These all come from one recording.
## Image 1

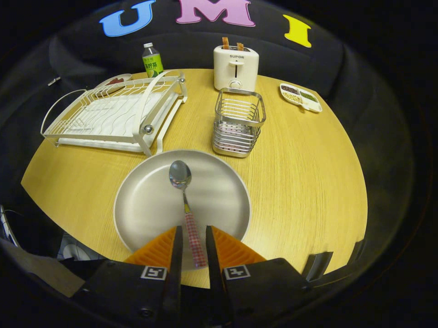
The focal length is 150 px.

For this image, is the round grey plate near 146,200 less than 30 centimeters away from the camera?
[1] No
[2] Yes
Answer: [2] Yes
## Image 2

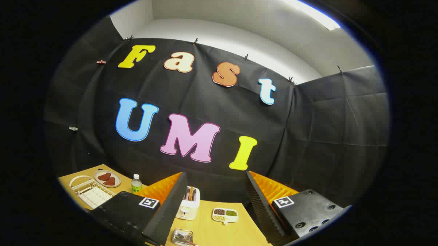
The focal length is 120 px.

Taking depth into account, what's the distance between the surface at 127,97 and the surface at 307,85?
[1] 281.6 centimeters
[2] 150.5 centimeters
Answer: [2] 150.5 centimeters
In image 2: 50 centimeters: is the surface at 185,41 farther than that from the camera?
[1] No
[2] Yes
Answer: [2] Yes
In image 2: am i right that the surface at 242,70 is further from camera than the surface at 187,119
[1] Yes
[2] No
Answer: [1] Yes
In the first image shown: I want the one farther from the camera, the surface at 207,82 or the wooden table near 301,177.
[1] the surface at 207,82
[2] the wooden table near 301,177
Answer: [1] the surface at 207,82
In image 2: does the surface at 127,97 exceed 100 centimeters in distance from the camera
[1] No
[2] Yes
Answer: [1] No
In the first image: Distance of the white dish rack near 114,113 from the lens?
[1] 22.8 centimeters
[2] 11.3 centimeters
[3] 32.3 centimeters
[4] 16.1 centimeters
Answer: [3] 32.3 centimeters
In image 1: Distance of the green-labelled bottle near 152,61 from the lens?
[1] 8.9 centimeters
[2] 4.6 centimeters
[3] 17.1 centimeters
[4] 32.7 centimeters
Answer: [4] 32.7 centimeters
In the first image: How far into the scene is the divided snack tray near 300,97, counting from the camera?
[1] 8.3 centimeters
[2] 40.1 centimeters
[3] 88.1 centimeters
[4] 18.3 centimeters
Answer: [2] 40.1 centimeters
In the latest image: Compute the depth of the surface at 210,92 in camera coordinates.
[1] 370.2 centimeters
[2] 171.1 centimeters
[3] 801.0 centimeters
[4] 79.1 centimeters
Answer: [4] 79.1 centimeters
